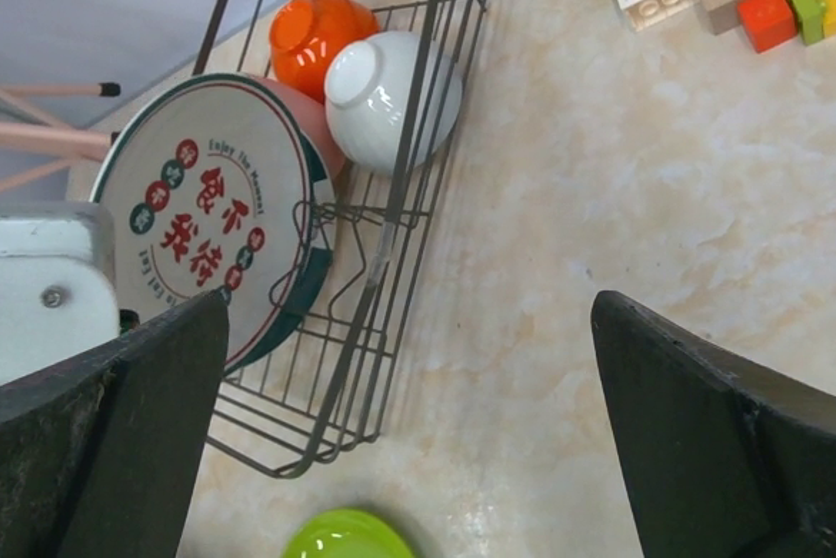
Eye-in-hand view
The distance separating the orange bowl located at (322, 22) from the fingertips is 435 millimetres.
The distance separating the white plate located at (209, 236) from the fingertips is 297 millimetres.
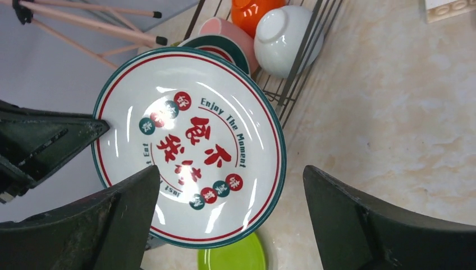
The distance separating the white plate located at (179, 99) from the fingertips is 114 millimetres.
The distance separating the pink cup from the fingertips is 317 millimetres.
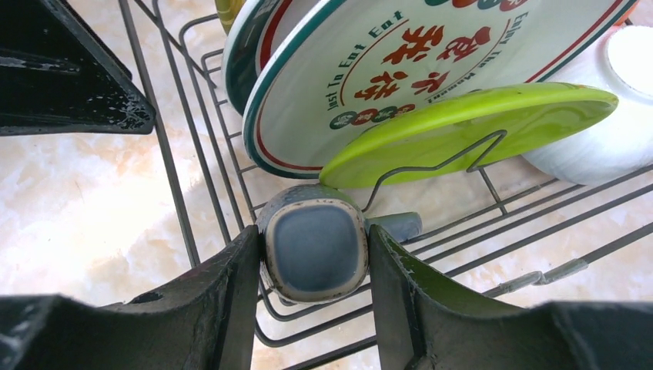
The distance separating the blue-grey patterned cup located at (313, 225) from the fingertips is 13 millimetres.
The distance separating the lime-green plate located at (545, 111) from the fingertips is 121 millimetres.
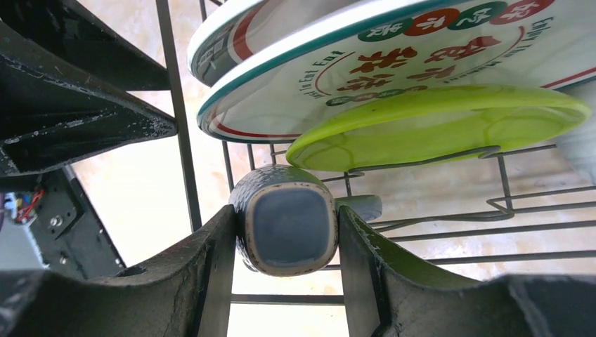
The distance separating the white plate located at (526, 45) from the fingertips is 134 millimetres.
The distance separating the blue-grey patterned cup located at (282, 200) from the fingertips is 14 millimetres.
